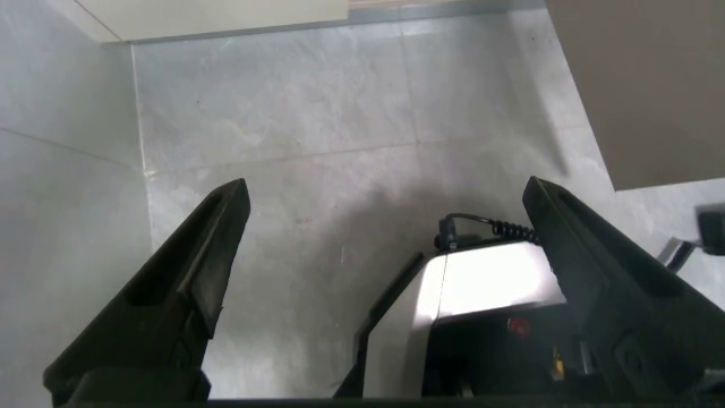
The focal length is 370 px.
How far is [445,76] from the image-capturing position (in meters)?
0.80

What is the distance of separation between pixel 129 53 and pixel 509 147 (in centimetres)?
79.9

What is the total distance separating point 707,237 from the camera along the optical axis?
80.0 centimetres

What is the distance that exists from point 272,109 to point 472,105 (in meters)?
0.43

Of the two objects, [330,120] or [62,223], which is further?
[330,120]

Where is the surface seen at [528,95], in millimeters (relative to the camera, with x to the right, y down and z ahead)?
(368, -249, 808)

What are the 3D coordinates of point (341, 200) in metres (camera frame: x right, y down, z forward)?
(-0.040, -0.019, 0.767)

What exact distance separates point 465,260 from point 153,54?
2.371ft

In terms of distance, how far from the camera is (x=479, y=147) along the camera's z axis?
31.22 inches

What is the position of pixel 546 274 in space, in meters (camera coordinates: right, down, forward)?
(0.262, 0.093, 0.520)

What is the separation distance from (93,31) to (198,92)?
19.6 centimetres

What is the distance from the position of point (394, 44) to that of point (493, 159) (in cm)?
32.4

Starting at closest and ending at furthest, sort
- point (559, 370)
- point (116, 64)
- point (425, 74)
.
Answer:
point (559, 370) → point (116, 64) → point (425, 74)

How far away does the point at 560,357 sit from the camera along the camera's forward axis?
1.691 ft

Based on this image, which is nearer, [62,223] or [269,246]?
[62,223]

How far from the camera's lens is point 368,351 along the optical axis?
0.52m

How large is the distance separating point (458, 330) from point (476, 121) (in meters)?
0.47

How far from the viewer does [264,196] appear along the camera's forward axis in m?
0.76

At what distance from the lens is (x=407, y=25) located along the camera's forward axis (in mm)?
797

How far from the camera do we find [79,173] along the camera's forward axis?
568mm

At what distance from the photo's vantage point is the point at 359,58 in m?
0.78

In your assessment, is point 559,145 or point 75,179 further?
point 559,145

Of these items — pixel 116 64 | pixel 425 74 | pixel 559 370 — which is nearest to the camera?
pixel 559 370
